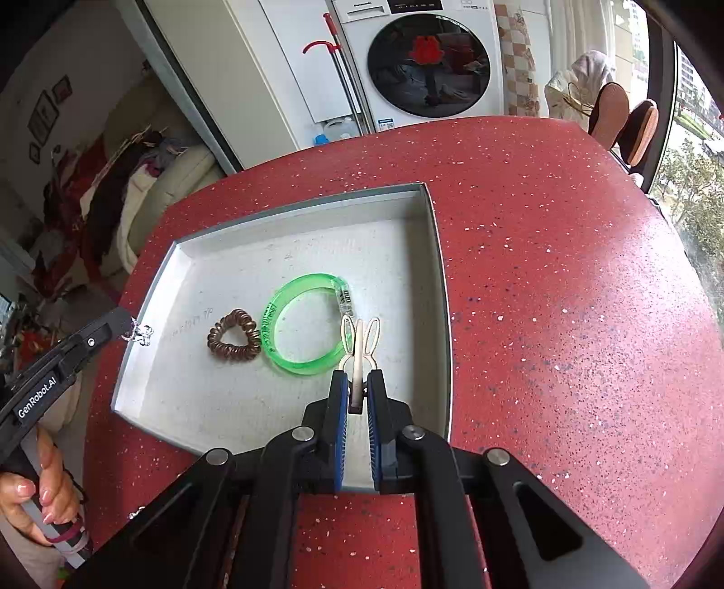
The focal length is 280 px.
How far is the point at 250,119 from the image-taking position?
2.551ft

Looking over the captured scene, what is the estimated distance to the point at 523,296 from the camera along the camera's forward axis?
0.169 m

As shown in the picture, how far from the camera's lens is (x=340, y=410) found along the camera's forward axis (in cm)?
8.5

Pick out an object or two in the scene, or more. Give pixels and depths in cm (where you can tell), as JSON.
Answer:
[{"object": "brown spiral hair tie", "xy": [234, 342]}, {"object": "charm", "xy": [139, 332], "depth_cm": 22.6}, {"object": "green bangle", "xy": [307, 325]}, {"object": "red speckled round table", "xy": [565, 294], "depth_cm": 15.9}, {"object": "cream rabbit-ear hair clip", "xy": [360, 345], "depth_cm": 14.0}]

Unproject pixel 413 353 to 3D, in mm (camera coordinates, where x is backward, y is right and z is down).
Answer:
(-171, 37, 27)

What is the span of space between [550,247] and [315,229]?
0.209 m

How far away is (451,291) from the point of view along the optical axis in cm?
18.8

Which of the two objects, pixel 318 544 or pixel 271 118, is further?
pixel 271 118

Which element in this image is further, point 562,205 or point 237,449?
point 562,205

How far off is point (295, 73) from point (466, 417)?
1.314 meters

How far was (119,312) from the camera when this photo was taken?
14.4 cm

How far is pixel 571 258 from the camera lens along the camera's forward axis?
0.556ft

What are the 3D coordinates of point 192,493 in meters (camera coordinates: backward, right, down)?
(-0.049, -0.040, 0.045)

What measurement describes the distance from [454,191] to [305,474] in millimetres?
258

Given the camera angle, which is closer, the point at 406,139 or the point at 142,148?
the point at 406,139

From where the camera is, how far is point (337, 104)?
99.2 cm

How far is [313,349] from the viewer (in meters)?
0.192

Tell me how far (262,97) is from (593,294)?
1.018 m
